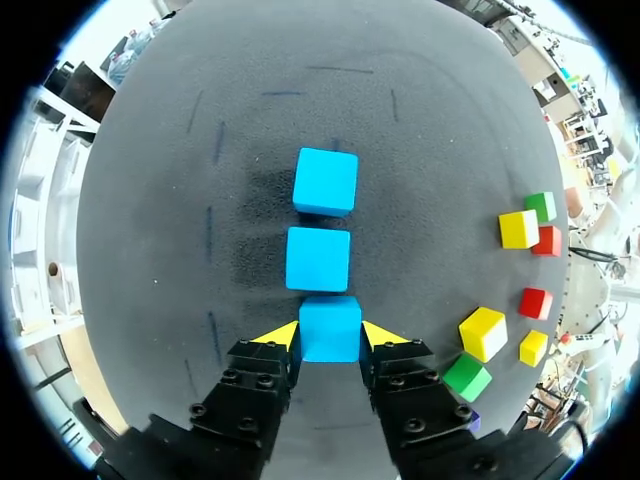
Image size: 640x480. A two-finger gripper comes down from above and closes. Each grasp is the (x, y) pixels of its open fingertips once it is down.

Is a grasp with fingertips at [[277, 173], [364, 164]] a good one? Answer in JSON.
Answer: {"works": true}

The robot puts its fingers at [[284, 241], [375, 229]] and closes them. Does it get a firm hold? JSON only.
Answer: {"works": false, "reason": "slips"}

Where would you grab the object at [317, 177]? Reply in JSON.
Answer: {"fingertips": [[279, 187], [365, 194]]}

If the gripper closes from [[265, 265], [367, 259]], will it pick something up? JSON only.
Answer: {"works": true}

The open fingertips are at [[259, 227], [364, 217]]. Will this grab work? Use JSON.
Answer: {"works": false, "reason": "blocked"}

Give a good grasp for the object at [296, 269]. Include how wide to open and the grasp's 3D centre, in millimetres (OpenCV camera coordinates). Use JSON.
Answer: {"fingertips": [[272, 257], [360, 259]], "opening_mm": 52, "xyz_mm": [-7, 8, 122]}

